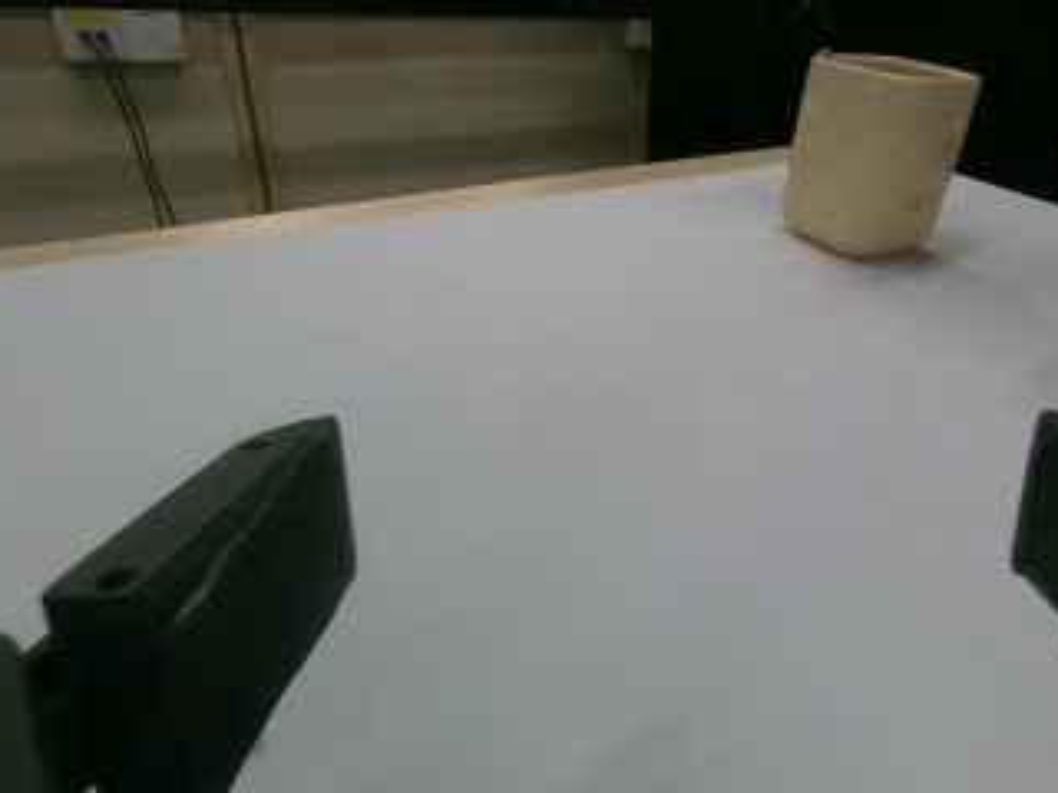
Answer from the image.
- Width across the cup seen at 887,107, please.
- 99 mm, roughly.
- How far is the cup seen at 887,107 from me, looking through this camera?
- The depth is 400 mm.
